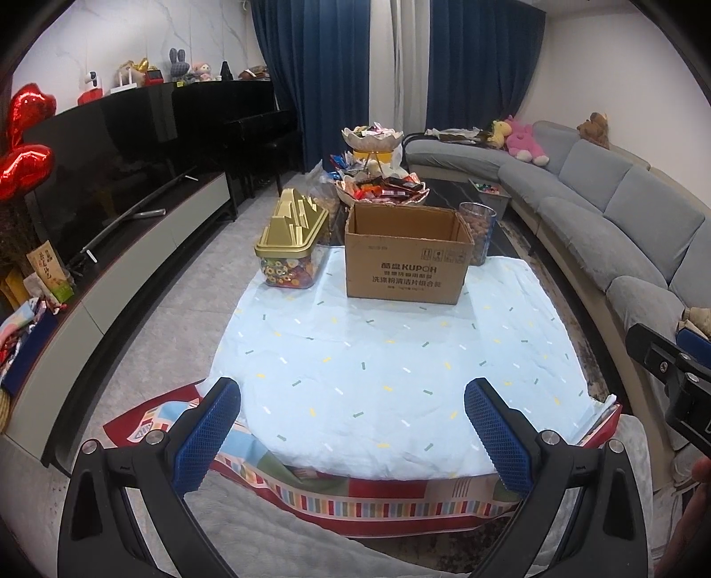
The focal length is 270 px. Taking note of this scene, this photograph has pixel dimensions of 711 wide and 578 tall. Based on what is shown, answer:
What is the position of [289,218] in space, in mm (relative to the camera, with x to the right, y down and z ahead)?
(-126, -168, 526)

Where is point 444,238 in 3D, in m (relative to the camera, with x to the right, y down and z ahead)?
(0.211, -0.146, 0.592)

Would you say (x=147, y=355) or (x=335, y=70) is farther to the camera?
(x=335, y=70)

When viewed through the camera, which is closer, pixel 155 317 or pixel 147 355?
pixel 147 355

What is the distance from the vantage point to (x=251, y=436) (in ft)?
1.097

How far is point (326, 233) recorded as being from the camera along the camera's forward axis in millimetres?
674

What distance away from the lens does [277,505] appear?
0.278 m

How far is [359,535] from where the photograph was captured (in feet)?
1.068

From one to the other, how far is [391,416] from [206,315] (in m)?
1.041

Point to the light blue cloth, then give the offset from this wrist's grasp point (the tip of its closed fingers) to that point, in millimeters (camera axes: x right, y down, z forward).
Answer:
(377,355), offset (42, 55, 327)

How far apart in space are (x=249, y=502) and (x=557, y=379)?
1.714ft

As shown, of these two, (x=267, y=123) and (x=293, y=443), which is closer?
(x=293, y=443)

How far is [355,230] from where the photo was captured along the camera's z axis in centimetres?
60.9

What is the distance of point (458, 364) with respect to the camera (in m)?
0.434

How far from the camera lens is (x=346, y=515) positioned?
1.124 ft

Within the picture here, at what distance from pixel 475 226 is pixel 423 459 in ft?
1.696

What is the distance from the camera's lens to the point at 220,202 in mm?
1596

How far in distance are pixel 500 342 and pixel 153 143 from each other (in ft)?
6.636
